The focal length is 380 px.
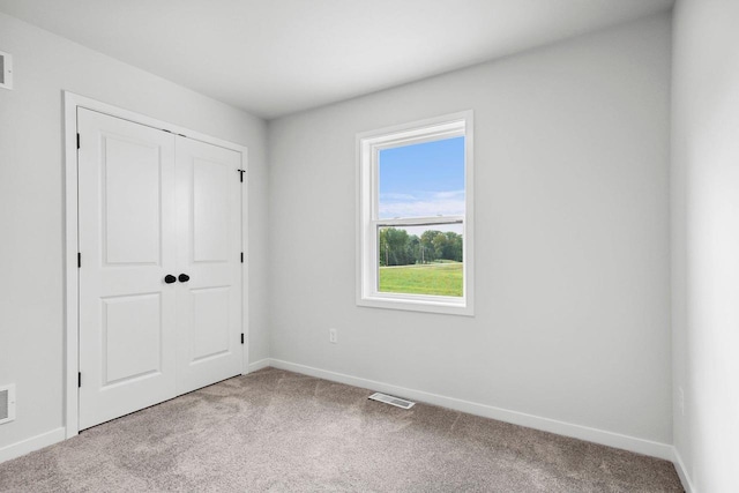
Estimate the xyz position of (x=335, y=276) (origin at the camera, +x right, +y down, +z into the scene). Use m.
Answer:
(-0.31, 0.28, 3.46)

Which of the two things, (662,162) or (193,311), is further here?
(193,311)

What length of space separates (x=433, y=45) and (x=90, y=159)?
2.41 meters

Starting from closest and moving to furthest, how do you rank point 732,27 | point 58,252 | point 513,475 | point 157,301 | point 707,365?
point 732,27 → point 707,365 → point 513,475 → point 58,252 → point 157,301

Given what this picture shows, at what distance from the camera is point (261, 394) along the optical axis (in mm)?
3107

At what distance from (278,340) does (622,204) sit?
10.4ft

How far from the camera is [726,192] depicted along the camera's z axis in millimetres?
1333

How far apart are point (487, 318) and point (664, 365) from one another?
3.30 feet

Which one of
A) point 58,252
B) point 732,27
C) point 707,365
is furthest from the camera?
point 58,252

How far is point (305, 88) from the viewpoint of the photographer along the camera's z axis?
3.14 m

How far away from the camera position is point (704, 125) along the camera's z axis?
155 centimetres

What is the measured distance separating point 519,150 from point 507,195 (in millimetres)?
310

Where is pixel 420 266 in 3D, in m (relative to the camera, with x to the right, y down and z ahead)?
(0.43, 0.16, 3.17)

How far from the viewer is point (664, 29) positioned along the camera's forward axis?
6.99ft

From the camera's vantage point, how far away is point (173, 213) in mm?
3031

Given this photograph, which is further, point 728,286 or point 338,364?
point 338,364

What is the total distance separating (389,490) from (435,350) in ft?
3.93

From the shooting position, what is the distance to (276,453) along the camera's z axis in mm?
2201

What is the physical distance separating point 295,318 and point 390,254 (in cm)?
118

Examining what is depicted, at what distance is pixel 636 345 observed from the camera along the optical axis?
7.21ft

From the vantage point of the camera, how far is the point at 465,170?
2.79 metres

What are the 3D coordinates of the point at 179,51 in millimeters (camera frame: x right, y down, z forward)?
(-1289, -1324, 2561)
